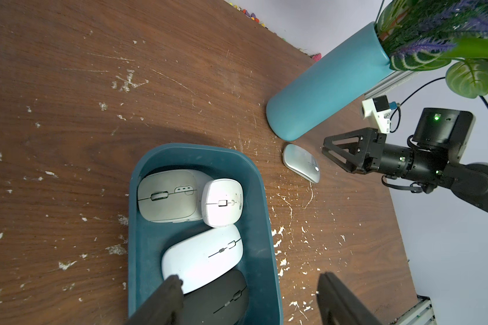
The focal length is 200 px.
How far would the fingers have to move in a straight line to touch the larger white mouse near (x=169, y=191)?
167 millimeters
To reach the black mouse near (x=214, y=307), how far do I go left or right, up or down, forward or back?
left: 39 millimeters, then down: 152 millimeters, then forward: 80 millimeters
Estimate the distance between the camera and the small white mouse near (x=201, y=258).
237 millimeters
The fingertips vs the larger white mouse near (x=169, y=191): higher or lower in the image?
lower
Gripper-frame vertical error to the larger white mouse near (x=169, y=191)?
down: 35 millimeters
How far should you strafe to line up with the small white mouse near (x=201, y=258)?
left: 55 millimeters
